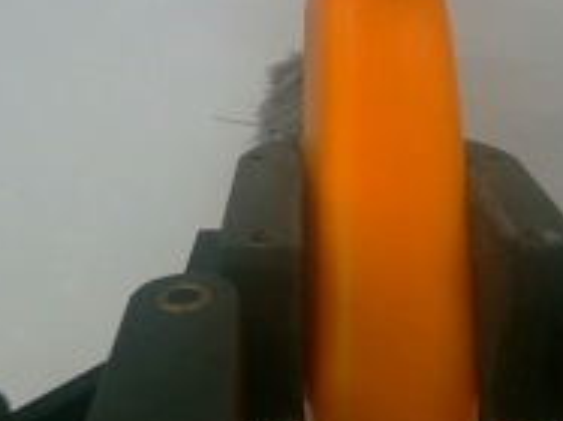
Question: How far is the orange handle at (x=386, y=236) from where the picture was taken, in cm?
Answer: I'd estimate 9 cm.

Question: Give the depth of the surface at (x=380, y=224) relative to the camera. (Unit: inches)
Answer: The camera is 3 in from the surface at (x=380, y=224).

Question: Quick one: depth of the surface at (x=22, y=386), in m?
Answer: Looks like 0.17 m.

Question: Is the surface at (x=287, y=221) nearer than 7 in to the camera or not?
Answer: yes

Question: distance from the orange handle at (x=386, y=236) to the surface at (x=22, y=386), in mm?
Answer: About 123 mm, straight-line.

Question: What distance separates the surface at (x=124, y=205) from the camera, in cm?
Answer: 18 cm, roughly.

